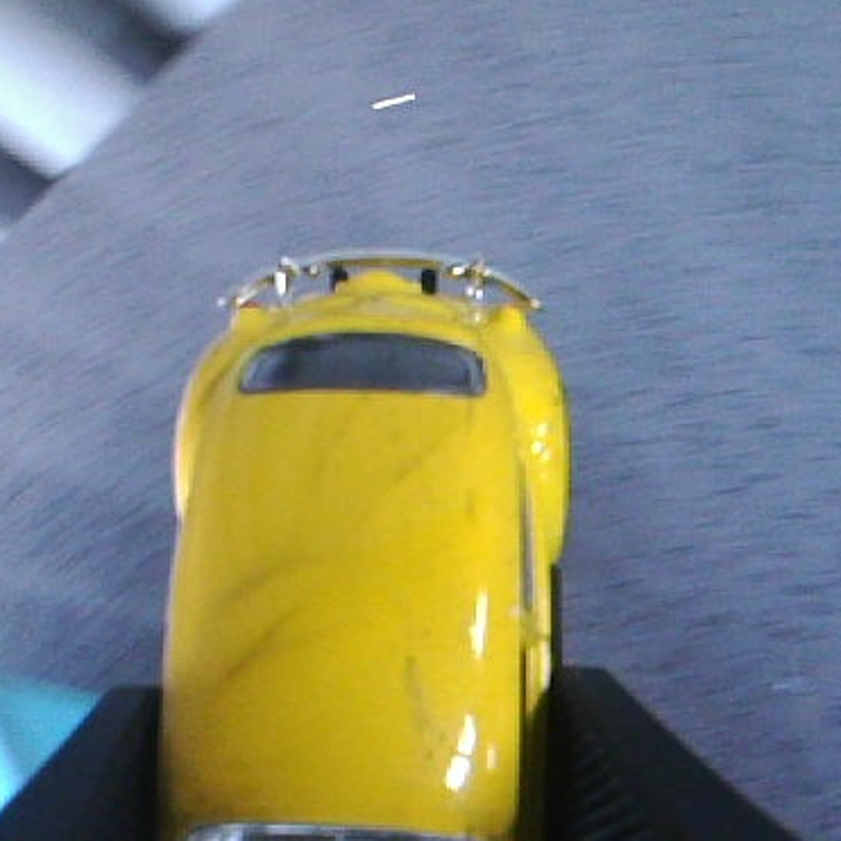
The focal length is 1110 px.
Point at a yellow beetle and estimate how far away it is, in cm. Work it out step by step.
Position in the image: (372, 440)
Opposite edges: (166, 656), (551, 656)
Apparent span = 551 − 166 = 385 px
Real span ≈ 3.7 cm
Distance = focal length × real span ÷ apparent span = 1110 × 3.7 ÷ 385 = 10.7 cm
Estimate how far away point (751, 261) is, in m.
0.326
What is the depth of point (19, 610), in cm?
41.5
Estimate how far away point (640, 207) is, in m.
0.343
